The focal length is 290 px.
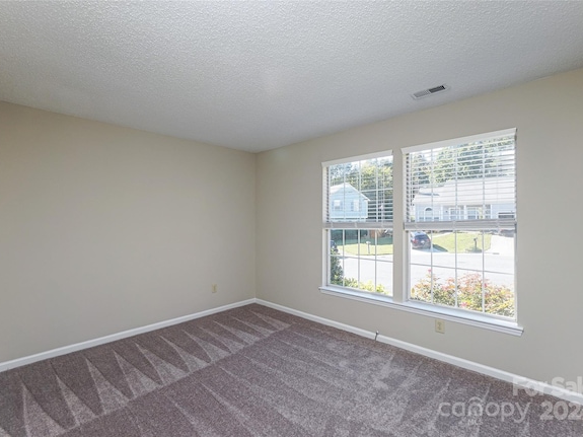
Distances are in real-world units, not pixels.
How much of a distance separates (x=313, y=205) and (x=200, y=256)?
5.70ft

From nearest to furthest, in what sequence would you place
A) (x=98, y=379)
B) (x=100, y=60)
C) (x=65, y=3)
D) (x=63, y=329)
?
1. (x=65, y=3)
2. (x=100, y=60)
3. (x=98, y=379)
4. (x=63, y=329)

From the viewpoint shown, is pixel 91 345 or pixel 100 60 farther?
pixel 91 345

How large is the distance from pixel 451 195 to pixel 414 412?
1.87m

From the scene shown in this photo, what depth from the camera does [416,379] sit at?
243 cm

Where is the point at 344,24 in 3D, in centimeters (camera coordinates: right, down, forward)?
(30, -110, 166)

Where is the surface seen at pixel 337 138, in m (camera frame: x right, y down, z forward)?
(0.57, -1.01, 3.65)

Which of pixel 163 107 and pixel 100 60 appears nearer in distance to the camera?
pixel 100 60

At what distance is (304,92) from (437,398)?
2.65 metres

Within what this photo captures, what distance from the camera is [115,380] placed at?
244 cm

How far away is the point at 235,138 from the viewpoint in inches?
152

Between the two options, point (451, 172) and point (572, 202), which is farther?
point (451, 172)

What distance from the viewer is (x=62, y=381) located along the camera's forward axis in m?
2.43

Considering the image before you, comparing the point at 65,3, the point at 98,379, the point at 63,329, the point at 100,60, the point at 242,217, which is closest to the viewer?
the point at 65,3

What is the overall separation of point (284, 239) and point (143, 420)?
2707 mm

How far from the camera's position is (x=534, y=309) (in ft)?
7.52

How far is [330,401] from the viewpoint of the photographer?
7.11 ft

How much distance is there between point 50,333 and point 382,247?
3527 mm

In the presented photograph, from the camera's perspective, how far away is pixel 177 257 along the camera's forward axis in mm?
3856

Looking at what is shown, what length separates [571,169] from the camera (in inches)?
85.1

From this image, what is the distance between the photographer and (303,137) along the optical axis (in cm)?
384

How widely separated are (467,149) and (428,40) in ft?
4.17

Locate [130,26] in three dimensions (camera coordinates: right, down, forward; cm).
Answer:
(-92, -110, 167)
